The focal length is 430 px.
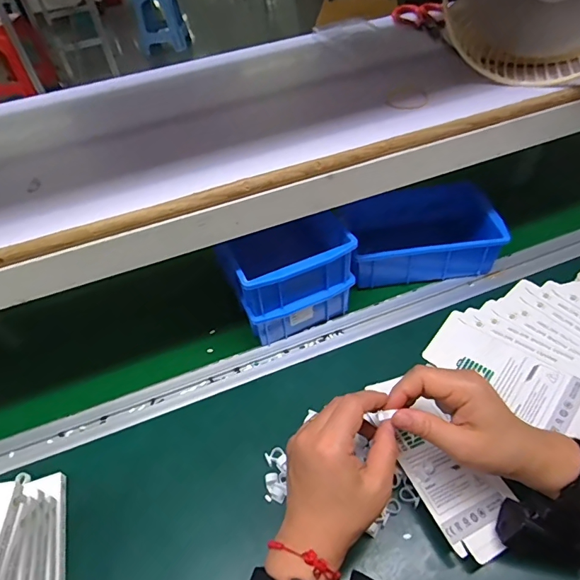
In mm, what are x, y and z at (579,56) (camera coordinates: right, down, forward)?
(299, -240, 446)

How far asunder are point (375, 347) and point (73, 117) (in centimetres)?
47.8

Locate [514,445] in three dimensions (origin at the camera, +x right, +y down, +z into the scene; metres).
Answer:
(0.170, 0.117, 0.327)

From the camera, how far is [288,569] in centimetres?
29.7

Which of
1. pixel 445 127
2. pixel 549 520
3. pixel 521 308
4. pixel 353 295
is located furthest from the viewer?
pixel 353 295

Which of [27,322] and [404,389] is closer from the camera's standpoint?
[404,389]

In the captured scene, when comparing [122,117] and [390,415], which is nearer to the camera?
[390,415]

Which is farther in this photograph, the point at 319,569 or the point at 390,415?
the point at 390,415

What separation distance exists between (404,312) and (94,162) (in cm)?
45.6

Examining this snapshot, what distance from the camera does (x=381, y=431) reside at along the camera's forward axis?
1.132 feet

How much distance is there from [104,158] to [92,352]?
0.887 feet

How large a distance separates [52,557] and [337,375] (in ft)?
1.020

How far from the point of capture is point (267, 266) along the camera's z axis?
0.574m

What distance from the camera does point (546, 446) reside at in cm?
33.2

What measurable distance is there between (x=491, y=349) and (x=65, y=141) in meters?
0.581

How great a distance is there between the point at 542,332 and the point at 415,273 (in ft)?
0.533

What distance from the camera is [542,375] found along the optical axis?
0.450 metres

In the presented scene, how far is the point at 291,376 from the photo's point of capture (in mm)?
490

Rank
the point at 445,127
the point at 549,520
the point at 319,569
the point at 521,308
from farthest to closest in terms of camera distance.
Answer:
the point at 521,308, the point at 445,127, the point at 549,520, the point at 319,569

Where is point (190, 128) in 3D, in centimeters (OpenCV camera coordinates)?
(-13.4, -21.9, 58.5)

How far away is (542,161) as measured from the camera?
0.804 m

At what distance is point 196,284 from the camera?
2.165 ft

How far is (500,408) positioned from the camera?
335 mm
